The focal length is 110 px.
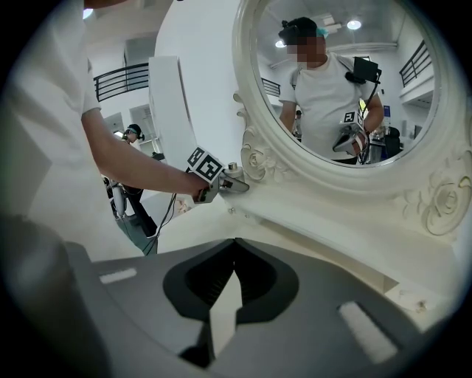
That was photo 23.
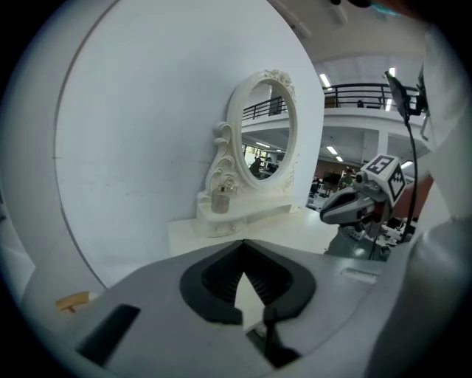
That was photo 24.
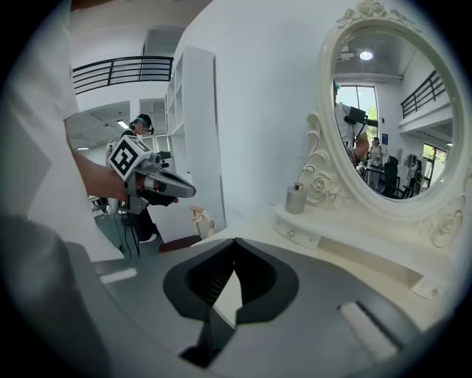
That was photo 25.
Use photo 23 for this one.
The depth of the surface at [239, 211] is 36.8 cm.
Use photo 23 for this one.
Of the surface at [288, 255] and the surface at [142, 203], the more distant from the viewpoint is the surface at [142, 203].
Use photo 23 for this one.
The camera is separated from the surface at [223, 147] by 61.9 cm.
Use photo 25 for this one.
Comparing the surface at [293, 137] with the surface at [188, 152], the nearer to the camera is the surface at [293, 137].
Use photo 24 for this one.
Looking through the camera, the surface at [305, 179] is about 108.6 cm away.
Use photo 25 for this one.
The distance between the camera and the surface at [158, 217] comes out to 73.4 cm.
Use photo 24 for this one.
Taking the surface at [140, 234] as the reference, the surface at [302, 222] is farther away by 25.1 cm.
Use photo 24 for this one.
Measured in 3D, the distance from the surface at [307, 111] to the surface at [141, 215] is 140.4 cm.
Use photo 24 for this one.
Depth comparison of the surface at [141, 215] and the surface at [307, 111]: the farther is the surface at [307, 111].
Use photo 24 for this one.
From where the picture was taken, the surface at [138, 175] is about 35.7 cm away.
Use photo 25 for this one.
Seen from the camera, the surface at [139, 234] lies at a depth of 110.7 cm.
